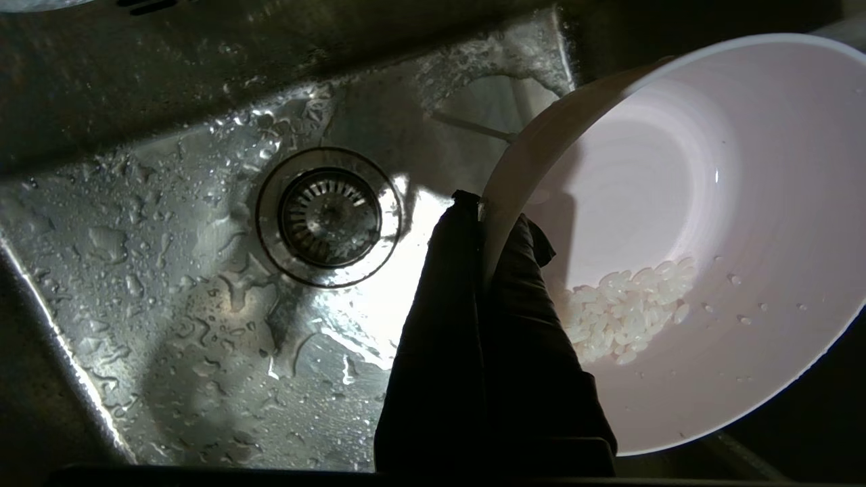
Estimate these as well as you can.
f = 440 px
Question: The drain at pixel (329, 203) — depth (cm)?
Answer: approx. 36.8 cm

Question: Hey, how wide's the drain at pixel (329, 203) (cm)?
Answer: approx. 11.9 cm

